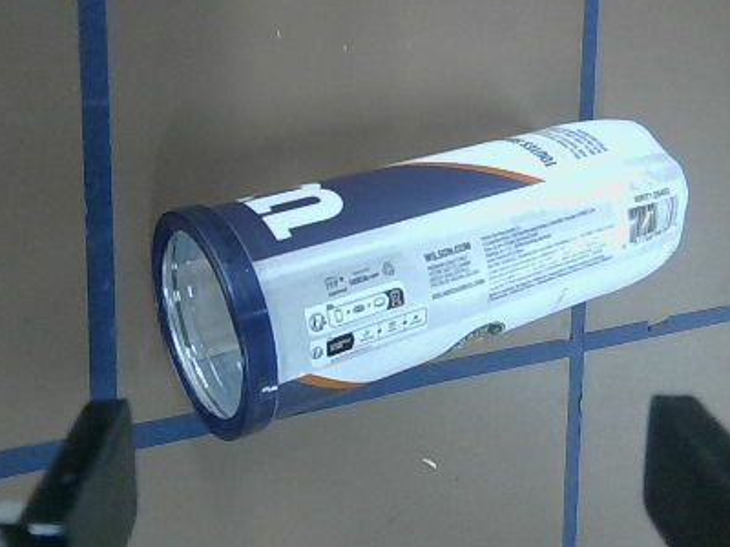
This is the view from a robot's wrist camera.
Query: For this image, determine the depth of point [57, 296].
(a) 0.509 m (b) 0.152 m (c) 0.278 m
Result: (c) 0.278 m
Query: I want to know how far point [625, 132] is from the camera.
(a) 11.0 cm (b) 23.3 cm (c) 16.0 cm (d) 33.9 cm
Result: (d) 33.9 cm
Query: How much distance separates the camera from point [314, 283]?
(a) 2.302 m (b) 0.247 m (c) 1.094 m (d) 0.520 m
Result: (b) 0.247 m
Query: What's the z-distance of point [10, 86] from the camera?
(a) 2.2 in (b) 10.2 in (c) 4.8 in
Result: (b) 10.2 in
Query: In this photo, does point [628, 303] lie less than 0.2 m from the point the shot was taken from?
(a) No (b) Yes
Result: (a) No
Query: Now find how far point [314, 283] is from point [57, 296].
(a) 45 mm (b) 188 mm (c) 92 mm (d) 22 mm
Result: (c) 92 mm
